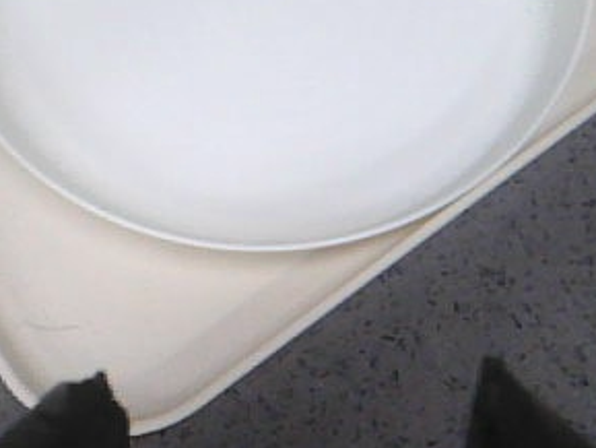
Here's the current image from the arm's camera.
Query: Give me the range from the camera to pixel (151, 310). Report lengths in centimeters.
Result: 27.1 cm
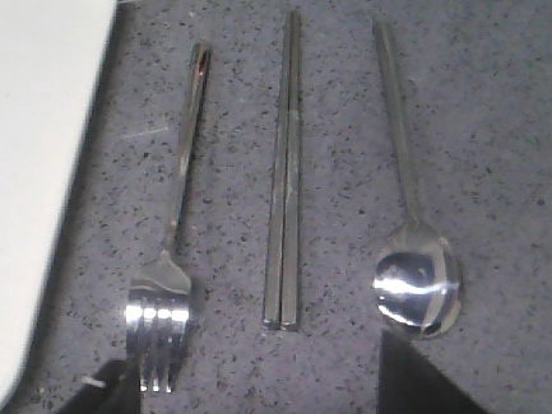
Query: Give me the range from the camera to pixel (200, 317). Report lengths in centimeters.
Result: 25.1 cm
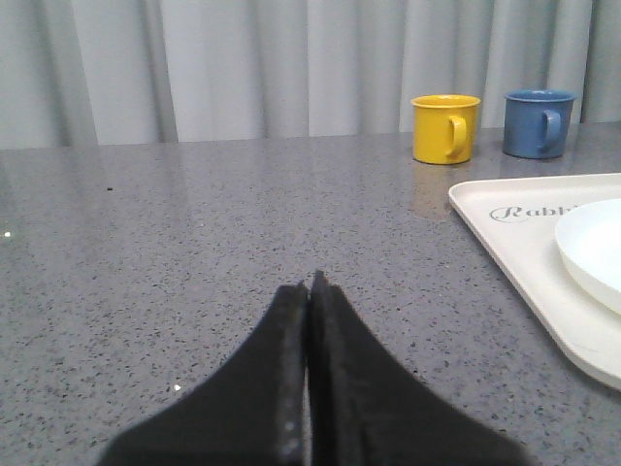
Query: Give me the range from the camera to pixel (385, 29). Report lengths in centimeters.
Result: 67.7 cm
